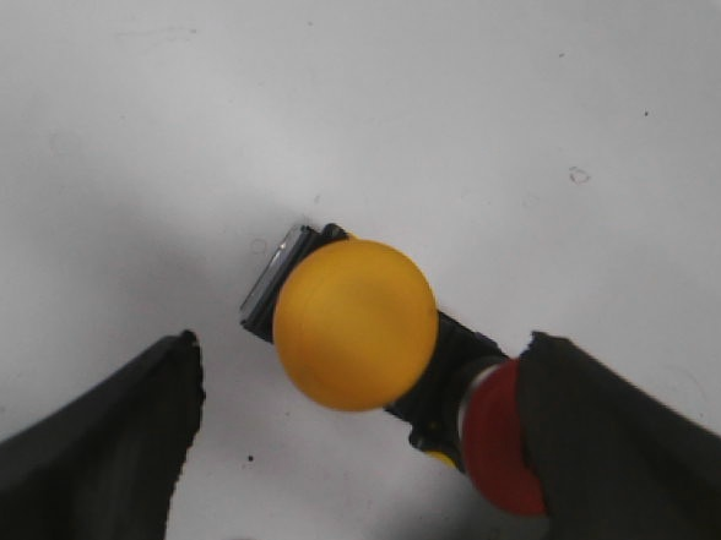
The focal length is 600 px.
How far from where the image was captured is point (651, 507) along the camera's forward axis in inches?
3.08

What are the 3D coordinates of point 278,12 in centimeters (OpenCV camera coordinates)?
(-2.8, -8.8, 20.2)

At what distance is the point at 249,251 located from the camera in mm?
203

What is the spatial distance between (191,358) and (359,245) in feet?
0.145

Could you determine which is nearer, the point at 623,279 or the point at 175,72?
the point at 175,72

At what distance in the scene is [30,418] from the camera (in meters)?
0.189

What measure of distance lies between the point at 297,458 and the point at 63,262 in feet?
0.328

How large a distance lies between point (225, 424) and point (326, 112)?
0.367 feet

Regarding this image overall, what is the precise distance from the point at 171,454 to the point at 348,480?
11.8 centimetres

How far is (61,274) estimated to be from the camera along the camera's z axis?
18.9cm

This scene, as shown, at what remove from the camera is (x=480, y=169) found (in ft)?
0.739

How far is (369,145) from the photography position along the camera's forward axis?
213 millimetres

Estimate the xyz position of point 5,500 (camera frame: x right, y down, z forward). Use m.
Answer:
(-0.036, 0.023, 0.063)

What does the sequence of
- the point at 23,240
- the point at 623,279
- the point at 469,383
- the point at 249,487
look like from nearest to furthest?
1. the point at 469,383
2. the point at 23,240
3. the point at 249,487
4. the point at 623,279

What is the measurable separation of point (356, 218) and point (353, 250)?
0.076m

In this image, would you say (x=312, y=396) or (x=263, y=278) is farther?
(x=263, y=278)

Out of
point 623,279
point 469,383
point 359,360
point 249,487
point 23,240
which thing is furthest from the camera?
point 623,279

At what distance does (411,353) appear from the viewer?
14.0 cm

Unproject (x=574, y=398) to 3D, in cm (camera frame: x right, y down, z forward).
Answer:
(3.5, 2.1, 10.0)

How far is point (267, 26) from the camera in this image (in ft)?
0.661

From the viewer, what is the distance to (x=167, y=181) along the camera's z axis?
19.5 cm

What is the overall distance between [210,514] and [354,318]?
0.357ft

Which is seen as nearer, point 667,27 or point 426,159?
point 426,159
